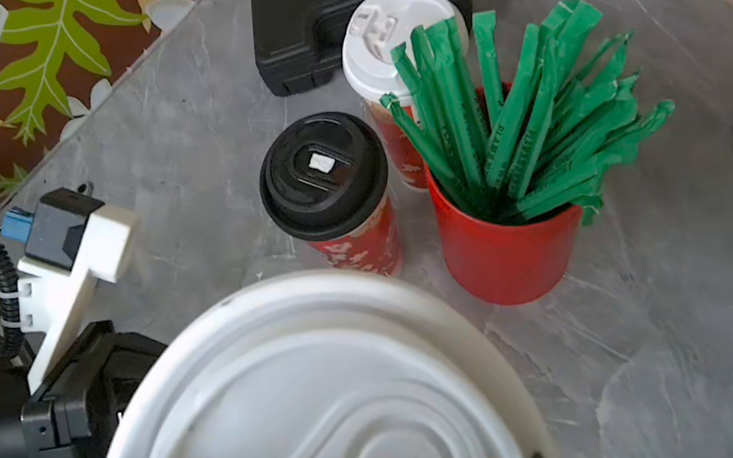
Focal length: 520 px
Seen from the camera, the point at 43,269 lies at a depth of 240mm.
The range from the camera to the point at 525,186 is 382mm.
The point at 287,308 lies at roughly 95mm from the camera.
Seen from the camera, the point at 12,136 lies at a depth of 654mm.
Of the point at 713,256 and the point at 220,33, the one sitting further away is the point at 220,33.
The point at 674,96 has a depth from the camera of 509mm.
